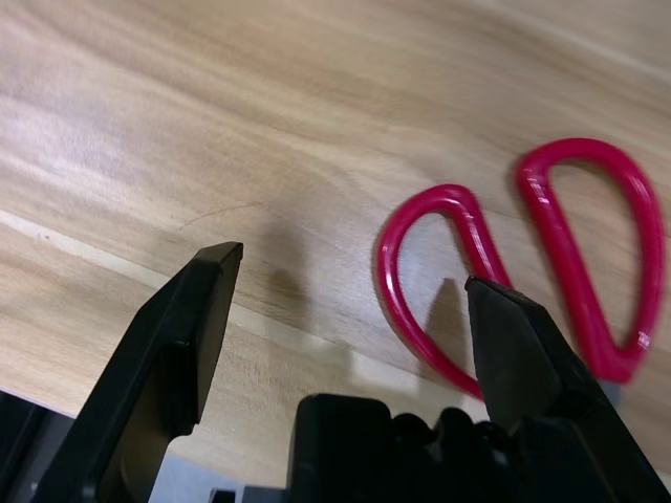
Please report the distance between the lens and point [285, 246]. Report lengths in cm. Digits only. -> 13.6
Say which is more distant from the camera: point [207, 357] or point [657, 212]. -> point [657, 212]
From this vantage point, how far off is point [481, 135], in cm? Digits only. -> 13.8
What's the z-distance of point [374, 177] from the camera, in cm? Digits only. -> 13.7
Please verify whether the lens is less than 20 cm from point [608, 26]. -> Yep.
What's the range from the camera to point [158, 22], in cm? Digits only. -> 14.5
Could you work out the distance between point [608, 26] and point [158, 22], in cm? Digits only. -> 15.5
